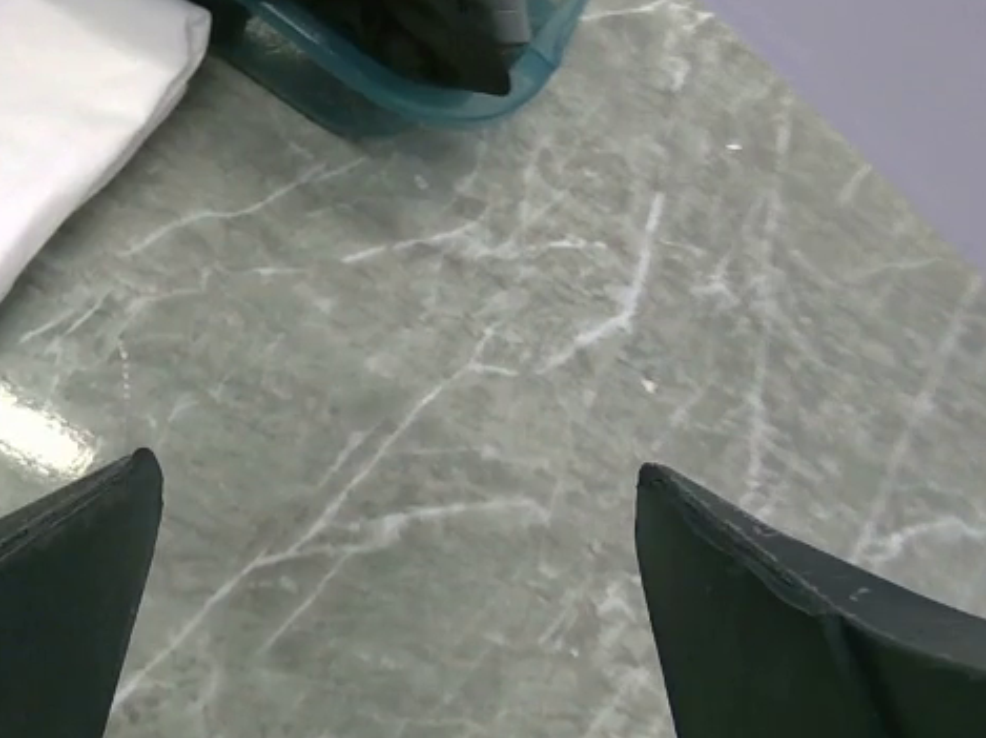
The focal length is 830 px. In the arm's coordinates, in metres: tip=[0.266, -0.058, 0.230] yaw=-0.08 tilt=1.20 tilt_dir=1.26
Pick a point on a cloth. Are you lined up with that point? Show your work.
Cloth: pixel (83, 51)
Where the gripper would land if lowered vertically: (149, 542)
Gap right in the image: about -0.052 m
Gap up in the image: about 0.176 m
Image right, in the arm's axes = (cos(yaw), sin(yaw)) = (cos(-0.08), sin(-0.08)) = (0.997, -0.080)
Image up, in the arm's axes = (-sin(yaw), cos(yaw)) = (0.080, 0.997)
Move = gap right * image right + gap up * image up = -0.052 * (0.997, -0.080) + 0.176 * (0.080, 0.997) = (-0.038, 0.180) m
New position = tip + move = (0.266, -0.058) + (-0.038, 0.180) = (0.228, 0.122) m
Distance to move = sqrt((-0.038)^2 + 0.180^2) = 0.184 m
Lined up (within 0.02 m)? 0.184 >= 0.02, so no
